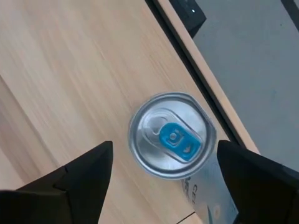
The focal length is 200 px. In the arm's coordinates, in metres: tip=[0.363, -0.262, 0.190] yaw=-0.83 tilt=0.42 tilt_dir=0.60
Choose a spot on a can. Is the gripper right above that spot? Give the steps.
Can: pixel (168, 135)
Going straight down, the gripper lands at: (166, 146)
Gap right in the image ~ 0.001 m
Gap up in the image ~ 0.006 m
Image right, in the arm's axes = (cos(yaw), sin(yaw)) = (cos(-0.83), sin(-0.83)) = (0.675, -0.738)
Image up, in the arm's axes = (-sin(yaw), cos(yaw)) = (0.738, 0.675)
Move = gap right * image right + gap up * image up = 0.001 * (0.675, -0.738) + 0.006 * (0.738, 0.675) = (0.005, 0.003) m
New position = tip + move = (0.363, -0.262) + (0.005, 0.003) = (0.368, -0.259) m
Length of the move = sqrt(0.005**2 + 0.003**2) = 0.006 m
Lined up (within 0.02 m)? 0.006 < 0.02, so yes
